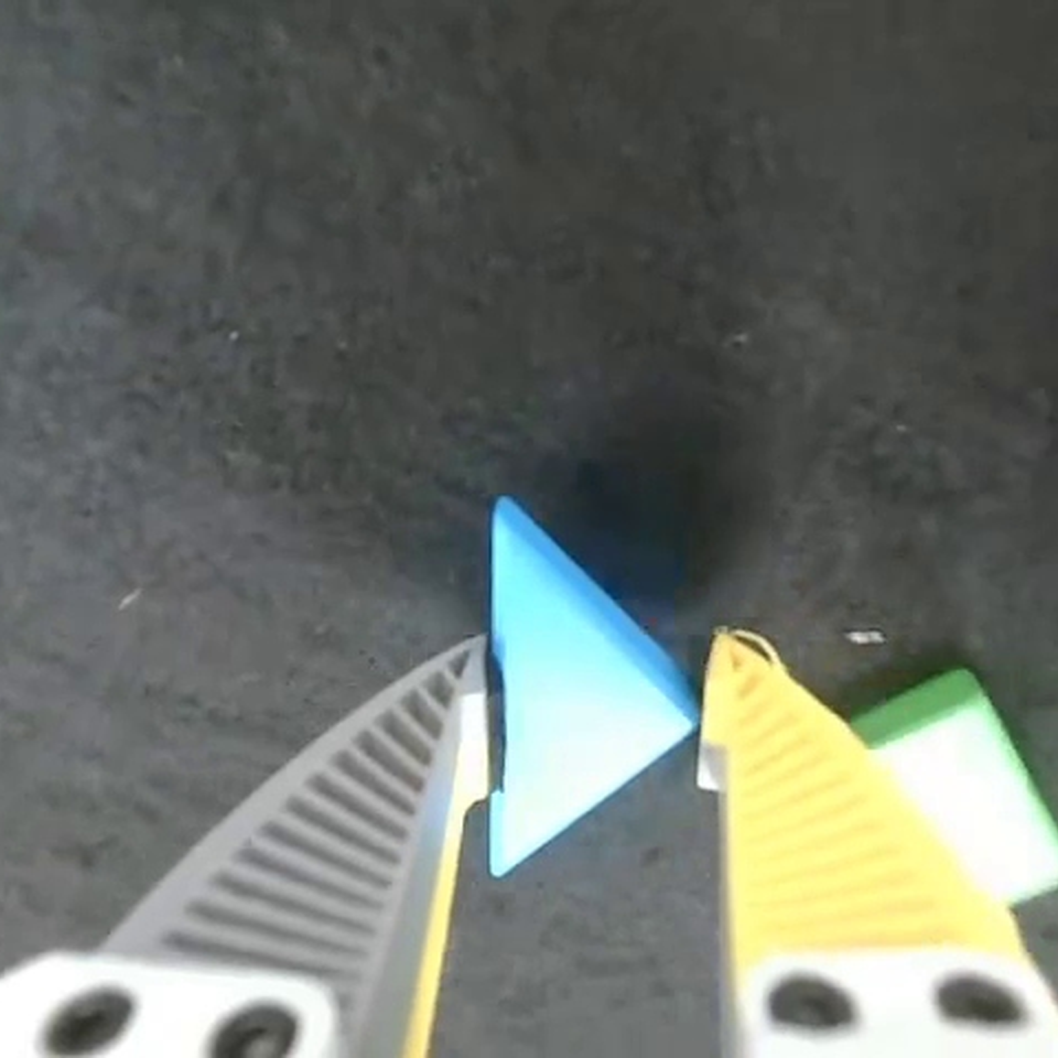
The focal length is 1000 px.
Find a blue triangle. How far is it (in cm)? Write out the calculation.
Pixel: (600, 704)
Opposite edges: (506, 687), (691, 689)
Span in the image = √((691 - 506)² + (689 - 687)²) = 185 px
Actual span ≈ 2.2 cm
Depth = focal length × actual span / span in the image = 1000 × 2.2 / 185 = 11.9 cm
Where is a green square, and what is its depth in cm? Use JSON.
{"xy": [940, 732], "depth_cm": 12.4}
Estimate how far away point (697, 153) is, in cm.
10.4
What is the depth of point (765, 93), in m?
0.10
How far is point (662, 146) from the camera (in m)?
0.10
